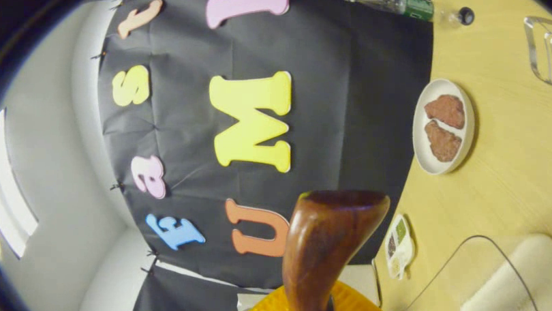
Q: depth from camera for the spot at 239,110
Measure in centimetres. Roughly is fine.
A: 69 cm
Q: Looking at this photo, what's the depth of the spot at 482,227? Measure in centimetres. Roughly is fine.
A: 20 cm
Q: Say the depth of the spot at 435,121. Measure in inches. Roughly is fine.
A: 15 in
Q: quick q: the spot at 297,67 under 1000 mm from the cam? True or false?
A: true
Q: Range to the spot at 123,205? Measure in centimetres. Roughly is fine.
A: 116 cm
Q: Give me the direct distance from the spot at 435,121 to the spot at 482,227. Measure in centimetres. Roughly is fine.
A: 28 cm
